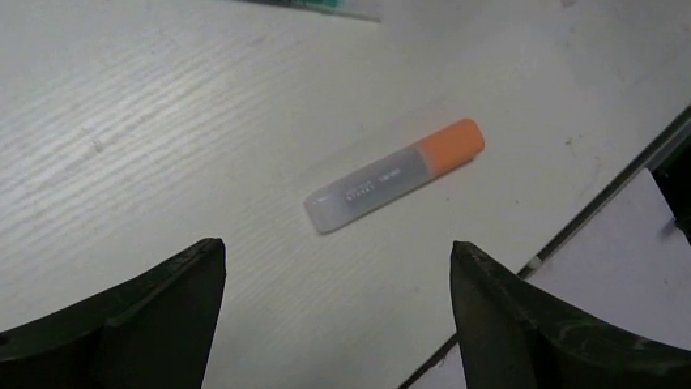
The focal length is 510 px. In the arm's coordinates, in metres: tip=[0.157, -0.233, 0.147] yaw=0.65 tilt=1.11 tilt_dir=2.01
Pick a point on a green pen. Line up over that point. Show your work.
Green pen: at (332, 3)
Spot straight below the gripper: (248, 268)
Offset right in the picture ≈ 0.042 m
Offset up in the picture ≈ 0.158 m
Picture right, in the arm's axes = (cos(yaw), sin(yaw)) = (cos(0.65), sin(0.65)) = (0.796, 0.605)
Picture up, in the arm's axes = (-sin(yaw), cos(yaw)) = (-0.605, 0.796)
Move = offset right × picture right + offset up × picture up = 0.042 × (0.796, 0.605) + 0.158 × (-0.605, 0.796) = (-0.062, 0.151) m
Target = tip + move = (0.157, -0.233) + (-0.062, 0.151) = (0.095, -0.082) m
Length of the move = √((-0.062)² + 0.151²) = 0.163 m
Lined up before moving (within 0.02 m)? 0.163 ≥ 0.02, so no
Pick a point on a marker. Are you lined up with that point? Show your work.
Marker: at (361, 192)
Spot straight below the gripper: (248, 268)
Offset right in the picture ≈ 0.061 m
Offset up in the picture ≈ 0.044 m
Picture right, in the arm's axes = (cos(yaw), sin(yaw)) = (cos(0.65), sin(0.65)) = (0.796, 0.605)
Picture up, in the arm's axes = (-sin(yaw), cos(yaw)) = (-0.605, 0.796)
Move = offset right × picture right + offset up × picture up = 0.061 × (0.796, 0.605) + 0.044 × (-0.605, 0.796) = (0.022, 0.072) m
Target = tip + move = (0.157, -0.233) + (0.022, 0.072) = (0.179, -0.161) m
Length of the move = √(0.022² + 0.072²) = 0.075 m
Lined up (within 0.02 m)? 0.075 ≥ 0.02, so no
